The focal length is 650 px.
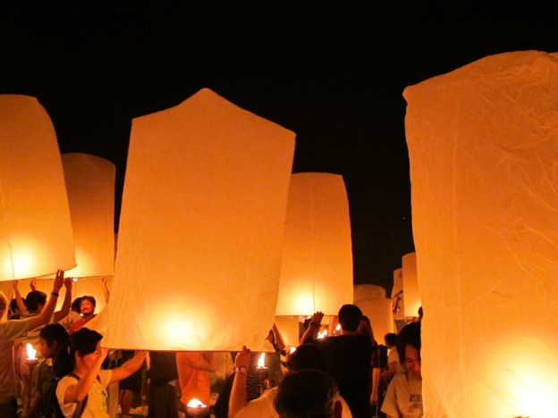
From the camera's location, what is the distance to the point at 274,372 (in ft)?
21.6

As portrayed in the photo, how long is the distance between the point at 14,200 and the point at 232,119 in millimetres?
1612

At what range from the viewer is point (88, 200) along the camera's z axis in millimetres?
5309

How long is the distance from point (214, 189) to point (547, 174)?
147 centimetres

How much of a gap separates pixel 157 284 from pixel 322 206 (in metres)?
2.38

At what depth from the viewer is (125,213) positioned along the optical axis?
3.00 m

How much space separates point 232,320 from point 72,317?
375cm

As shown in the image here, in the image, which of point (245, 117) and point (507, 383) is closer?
point (507, 383)

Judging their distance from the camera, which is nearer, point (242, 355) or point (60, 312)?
point (242, 355)

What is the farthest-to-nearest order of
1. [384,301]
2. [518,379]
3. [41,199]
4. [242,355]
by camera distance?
[384,301], [41,199], [242,355], [518,379]

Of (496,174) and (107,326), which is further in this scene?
(107,326)

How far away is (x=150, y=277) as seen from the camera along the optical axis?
2.85m

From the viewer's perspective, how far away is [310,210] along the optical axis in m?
5.00

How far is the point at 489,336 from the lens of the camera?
6.67 feet

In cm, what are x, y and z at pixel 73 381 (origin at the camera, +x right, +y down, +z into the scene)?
(-104, 88, 329)

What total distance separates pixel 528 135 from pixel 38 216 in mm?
2902

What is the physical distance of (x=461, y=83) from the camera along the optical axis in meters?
2.25

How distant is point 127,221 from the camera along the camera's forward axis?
2.98 metres

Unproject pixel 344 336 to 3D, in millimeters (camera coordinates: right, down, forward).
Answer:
(423, 821, 4160)

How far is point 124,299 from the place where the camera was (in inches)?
114

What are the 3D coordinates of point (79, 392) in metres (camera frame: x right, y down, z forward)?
(-0.99, 0.91, 3.21)

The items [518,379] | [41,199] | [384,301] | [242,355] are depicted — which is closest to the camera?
[518,379]

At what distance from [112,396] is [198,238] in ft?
9.98
